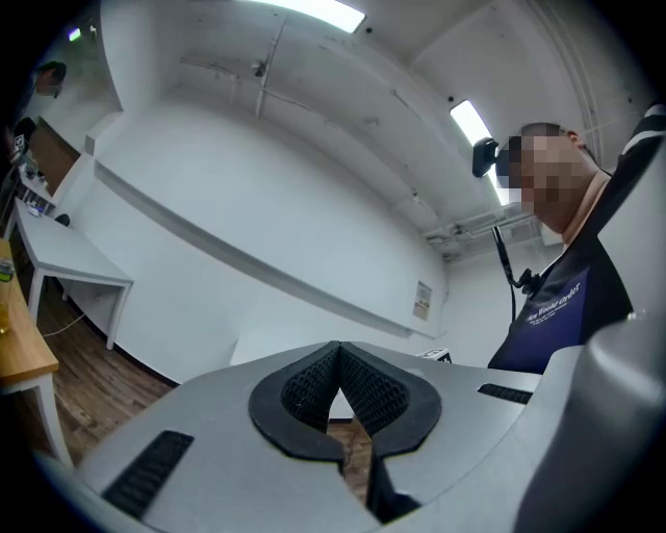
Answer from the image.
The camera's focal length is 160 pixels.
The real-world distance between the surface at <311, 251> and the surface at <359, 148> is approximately 1.50m.
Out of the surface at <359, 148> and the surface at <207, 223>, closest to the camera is the surface at <207, 223>.
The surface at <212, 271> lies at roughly 1.30m from the camera.
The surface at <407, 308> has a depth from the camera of 2.27m.
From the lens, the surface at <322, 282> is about 1.68m away.
